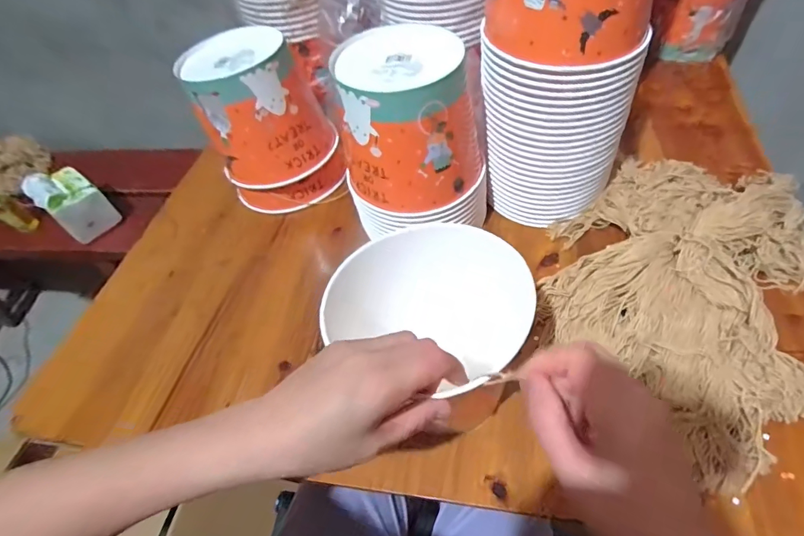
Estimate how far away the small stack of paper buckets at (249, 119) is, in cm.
55.7
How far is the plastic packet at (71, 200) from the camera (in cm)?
87.9
